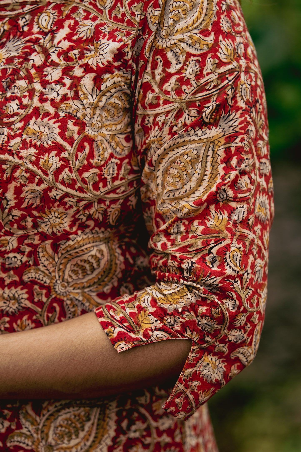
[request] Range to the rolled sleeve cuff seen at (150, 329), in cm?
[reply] 60 centimetres
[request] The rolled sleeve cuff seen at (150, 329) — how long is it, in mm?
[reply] 135 millimetres
